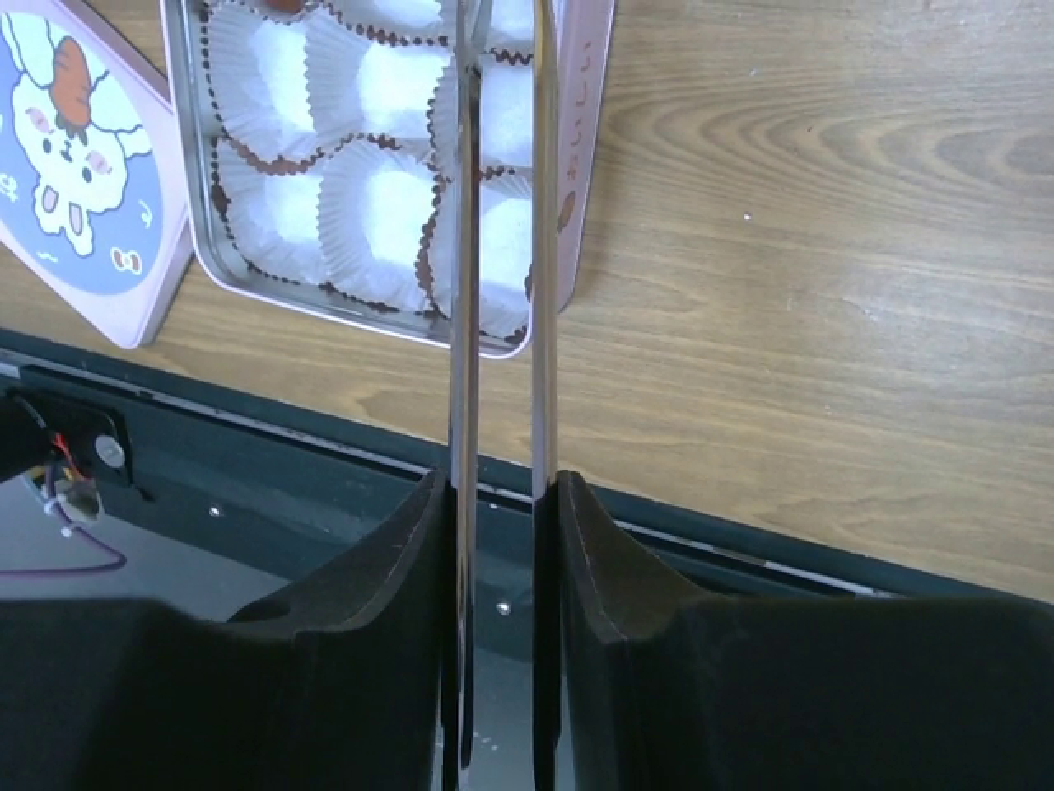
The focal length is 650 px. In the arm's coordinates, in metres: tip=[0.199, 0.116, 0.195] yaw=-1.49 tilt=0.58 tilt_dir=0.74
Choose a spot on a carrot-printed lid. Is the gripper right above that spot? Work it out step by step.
Carrot-printed lid: pixel (93, 198)
Where the gripper would land: (661, 292)
Gap right in the image ~ -0.349 m
Gap up in the image ~ 0.033 m
Image right, in the arm's axes = (cos(yaw), sin(yaw)) = (cos(-1.49), sin(-1.49)) = (0.081, -0.997)
Image up, in the arm's axes = (-sin(yaw), cos(yaw)) = (0.997, 0.081)
Move = gap right * image right + gap up * image up = -0.349 * (0.081, -0.997) + 0.033 * (0.997, 0.081) = (0.005, 0.351) m
New position = tip + move = (0.199, 0.116) + (0.005, 0.351) = (0.204, 0.467) m
Distance to move = sqrt(0.005**2 + 0.351**2) = 0.351 m
Lined up (within 0.02 m)? 0.351 >= 0.02, so no
